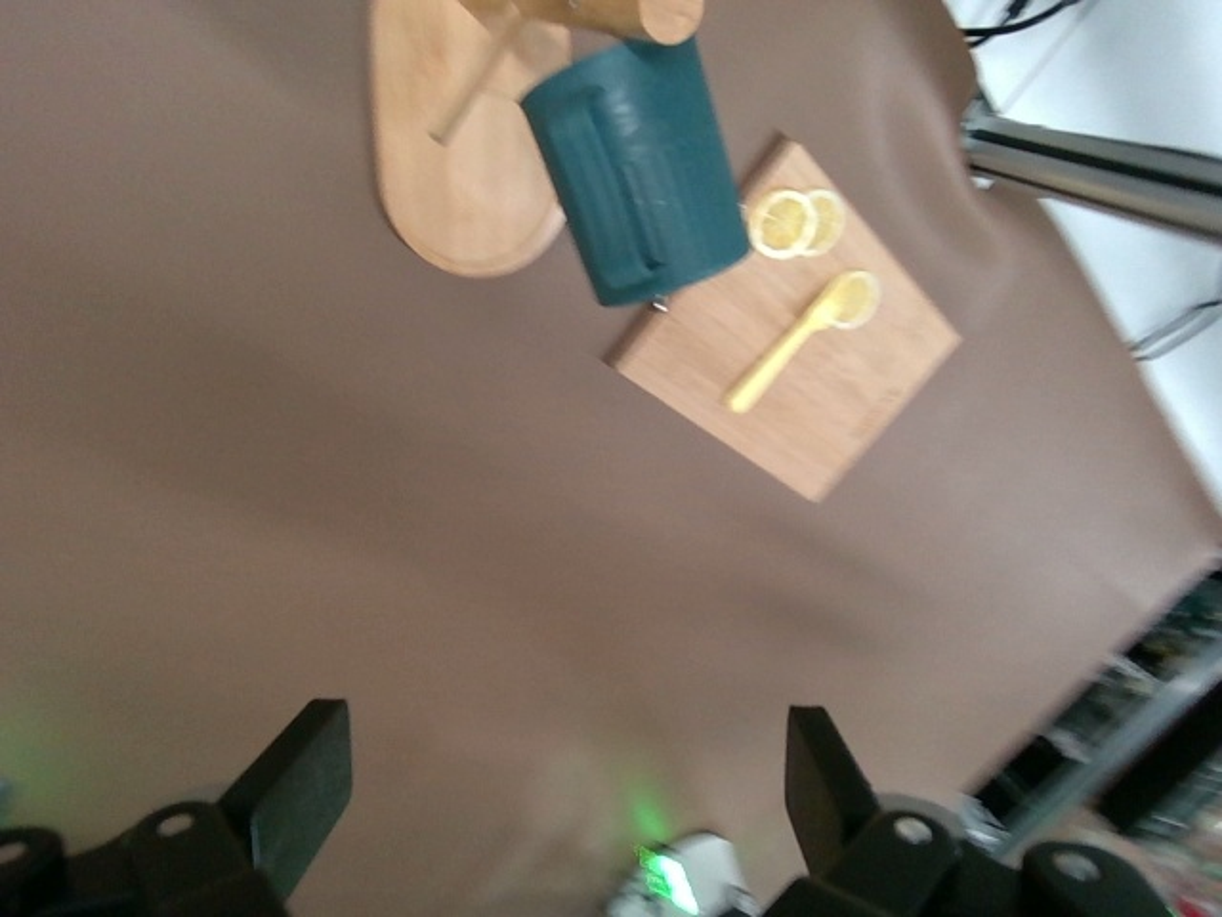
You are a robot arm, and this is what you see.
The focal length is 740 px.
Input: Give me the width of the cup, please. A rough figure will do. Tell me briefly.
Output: 7 cm or so.
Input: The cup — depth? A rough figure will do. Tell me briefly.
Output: 29 cm from the camera.
